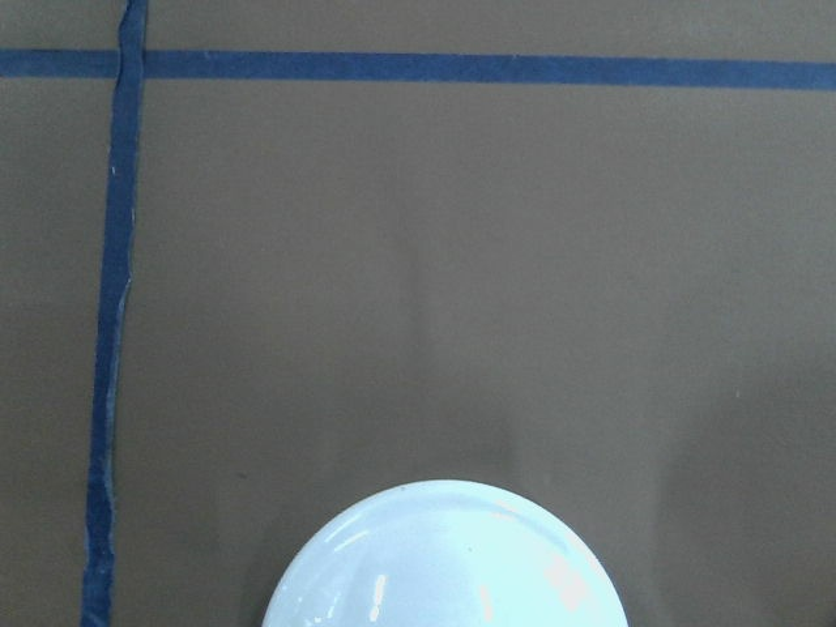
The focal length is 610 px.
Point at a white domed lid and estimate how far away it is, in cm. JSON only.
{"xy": [427, 554], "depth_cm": 18.1}
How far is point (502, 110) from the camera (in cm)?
19.9
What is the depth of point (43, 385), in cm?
19.2
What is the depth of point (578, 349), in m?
0.193
